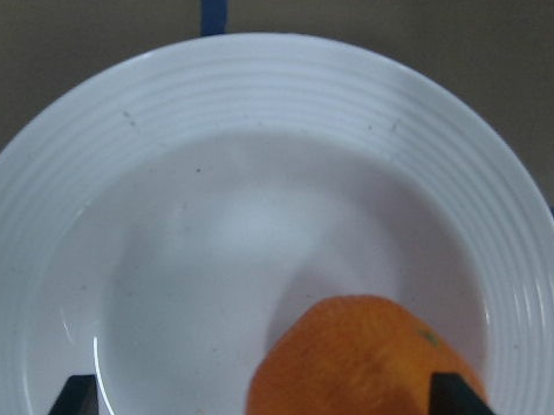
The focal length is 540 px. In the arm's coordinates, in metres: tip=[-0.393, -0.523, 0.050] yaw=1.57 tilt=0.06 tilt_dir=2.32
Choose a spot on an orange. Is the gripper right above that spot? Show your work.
Orange: pixel (339, 395)
Where the gripper would land: (242, 329)
Offset right in the image: about 0.025 m
Offset up in the image: about -0.005 m
Image right, in the arm's axes = (cos(yaw), sin(yaw)) = (cos(1.57), sin(1.57)) = (0.001, 1.000)
Image up, in the arm's axes = (-sin(yaw), cos(yaw)) = (-1.000, 0.001)
Move = offset right * image right + offset up * image up = 0.025 * (0.001, 1.000) + (-0.005) * (-1.000, 0.001) = (0.005, 0.025) m
Target = tip + move = (-0.393, -0.523) + (0.005, 0.025) = (-0.388, -0.498) m
Length of the move = sqrt(0.005^2 + 0.025^2) = 0.025 m
Lined up (within 0.02 m)? 0.025 >= 0.02, so no
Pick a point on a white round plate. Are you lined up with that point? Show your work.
White round plate: pixel (225, 182)
Where the gripper would land: (242, 329)
Offset right in the image: about -0.006 m
Offset up in the image: about 0.059 m
Image right, in the arm's axes = (cos(yaw), sin(yaw)) = (cos(1.57), sin(1.57)) = (0.001, 1.000)
Image up, in the arm's axes = (-sin(yaw), cos(yaw)) = (-1.000, 0.001)
Move = offset right * image right + offset up * image up = -0.006 * (0.001, 1.000) + 0.059 * (-1.000, 0.001) = (-0.059, -0.006) m
Target = tip + move = (-0.393, -0.523) + (-0.059, -0.006) = (-0.452, -0.529) m
Length of the move = sqrt((-0.059)^2 + (-0.006)^2) = 0.059 m
Lined up (within 0.02 m)? 0.059 >= 0.02, so no
